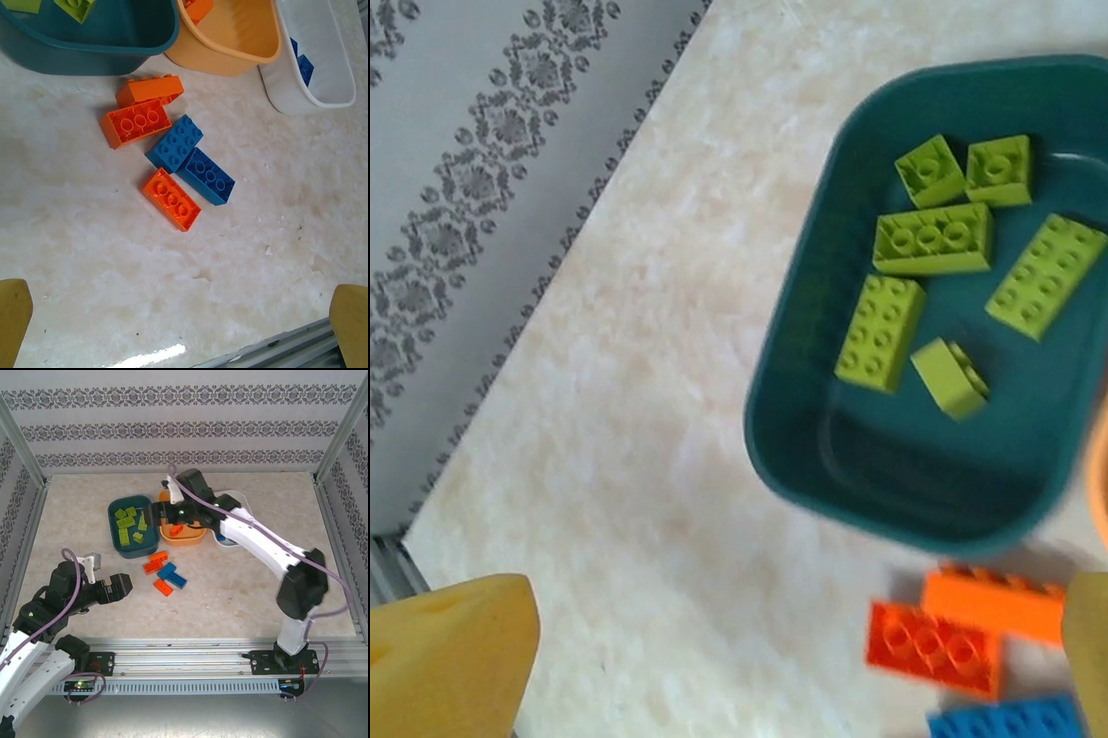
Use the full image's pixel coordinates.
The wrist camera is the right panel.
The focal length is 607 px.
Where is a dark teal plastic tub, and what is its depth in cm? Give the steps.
Location: (950, 477)
Edge pixels: (880, 534), (1023, 59)
Size in the image = √((1023 - 880)² + (534 - 59)²) = 496 px
True size ≈ 24.2 cm
Depth = focal length × true size / size in the image = 607 × 24.2 / 496 = 29.6 cm
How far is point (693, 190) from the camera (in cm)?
49.8
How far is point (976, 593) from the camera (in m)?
0.272
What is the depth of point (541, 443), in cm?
50.3
